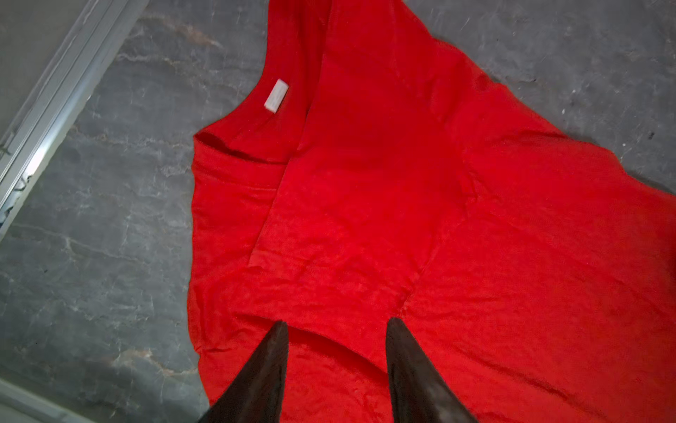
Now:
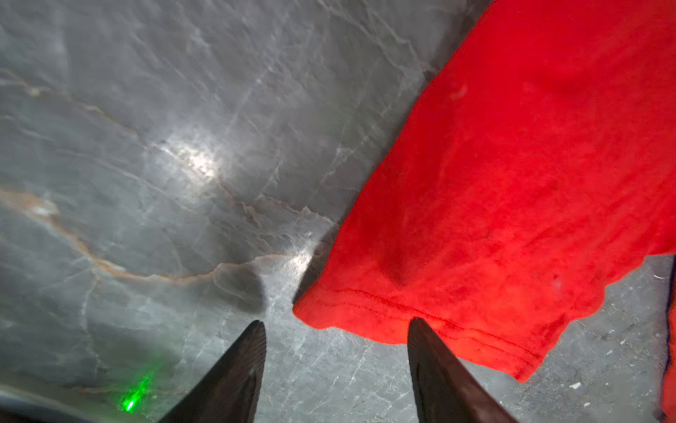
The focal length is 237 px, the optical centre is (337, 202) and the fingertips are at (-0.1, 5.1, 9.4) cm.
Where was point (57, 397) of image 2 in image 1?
out of view
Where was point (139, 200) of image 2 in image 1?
[176, 342]
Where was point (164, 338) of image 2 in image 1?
[191, 402]
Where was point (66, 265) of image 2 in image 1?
[155, 374]
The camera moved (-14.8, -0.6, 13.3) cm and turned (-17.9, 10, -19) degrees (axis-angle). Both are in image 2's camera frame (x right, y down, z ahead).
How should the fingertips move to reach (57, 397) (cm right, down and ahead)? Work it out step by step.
Match in image 1: out of view, so can't triangulate
Depth by eye: about 9.7 cm
Right of the camera: about -11.5 cm
Down from the camera: about 7.5 cm
Offset = (right, down, depth) - fingertips = (-11.5, 7.5, 9.7) - (-0.1, 5.1, 9.4) = (-11.4, 2.4, 0.3) cm
Would the fingertips close on that exact spot? no
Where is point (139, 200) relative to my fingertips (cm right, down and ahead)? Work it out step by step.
Match in image 1: (176, 342)
Lens distortion: small, but non-square pixels can throw off triangulation
Depth by eye: about 7.5 cm
Right of the camera = (x - centre x) * depth / focal length = (139 - 337) * 7.5 / 237 = -6.3 cm
Down from the camera = (y - centre y) * depth / focal length = (200 - 202) * 7.5 / 237 = -0.1 cm
Offset = (right, down, depth) - fingertips = (-6.3, -0.1, 7.5) - (-0.1, 5.1, 9.4) = (-6.2, -5.2, -1.9) cm
Would the fingertips close on that exact spot? no
